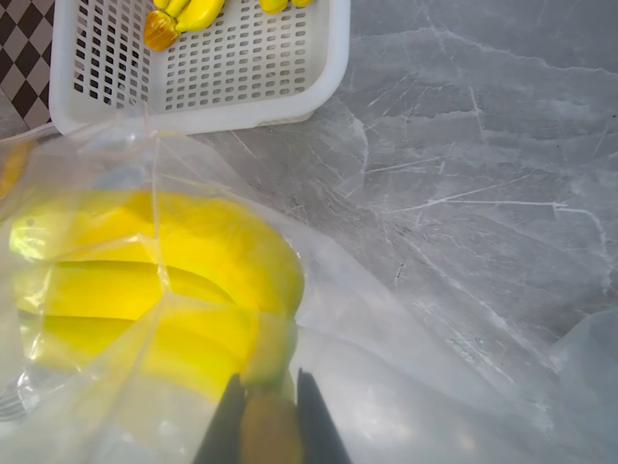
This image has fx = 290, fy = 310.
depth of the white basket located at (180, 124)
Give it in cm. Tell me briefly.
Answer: Roughly 21 cm from the viewpoint.
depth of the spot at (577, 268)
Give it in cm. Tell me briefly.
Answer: Roughly 26 cm from the viewpoint.
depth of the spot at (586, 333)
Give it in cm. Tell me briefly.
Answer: Roughly 26 cm from the viewpoint.
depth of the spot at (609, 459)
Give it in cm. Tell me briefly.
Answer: Roughly 25 cm from the viewpoint.
